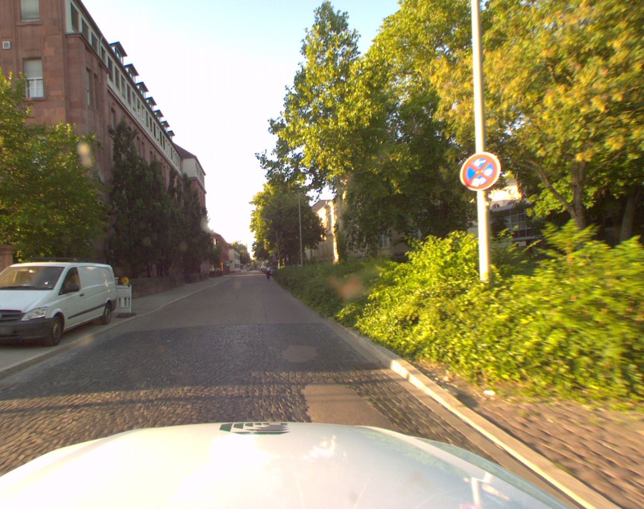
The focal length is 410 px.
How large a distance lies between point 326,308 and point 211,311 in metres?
5.69

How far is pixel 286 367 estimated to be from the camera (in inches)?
266

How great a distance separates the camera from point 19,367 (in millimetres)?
6644

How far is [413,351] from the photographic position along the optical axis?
676 cm

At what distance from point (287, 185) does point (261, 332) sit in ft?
46.1

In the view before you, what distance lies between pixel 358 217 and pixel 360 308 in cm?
3755

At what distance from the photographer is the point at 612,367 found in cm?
499

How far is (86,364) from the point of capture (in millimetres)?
7271

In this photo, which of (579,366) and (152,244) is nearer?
(579,366)

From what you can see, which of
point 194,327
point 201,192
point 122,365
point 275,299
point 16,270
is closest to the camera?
point 122,365

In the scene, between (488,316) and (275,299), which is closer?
(488,316)

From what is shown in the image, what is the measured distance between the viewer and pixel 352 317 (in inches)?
396

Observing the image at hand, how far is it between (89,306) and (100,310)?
0.77 m

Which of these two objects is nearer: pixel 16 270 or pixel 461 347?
pixel 461 347

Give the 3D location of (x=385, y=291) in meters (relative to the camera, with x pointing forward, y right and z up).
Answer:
(10.30, 1.39, -0.88)

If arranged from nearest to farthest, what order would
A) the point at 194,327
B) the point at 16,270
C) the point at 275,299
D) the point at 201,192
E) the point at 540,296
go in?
the point at 540,296 → the point at 16,270 → the point at 194,327 → the point at 275,299 → the point at 201,192

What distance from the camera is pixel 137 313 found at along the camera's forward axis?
16.2 metres

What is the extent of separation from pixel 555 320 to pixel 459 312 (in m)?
1.47

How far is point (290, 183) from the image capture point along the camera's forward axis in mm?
23128

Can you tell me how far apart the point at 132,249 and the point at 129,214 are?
215 centimetres

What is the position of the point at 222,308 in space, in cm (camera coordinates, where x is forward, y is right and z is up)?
(1686, -428, -224)

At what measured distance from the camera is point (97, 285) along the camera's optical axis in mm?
10796

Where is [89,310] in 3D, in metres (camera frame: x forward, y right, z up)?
(10.12, -6.23, -1.47)
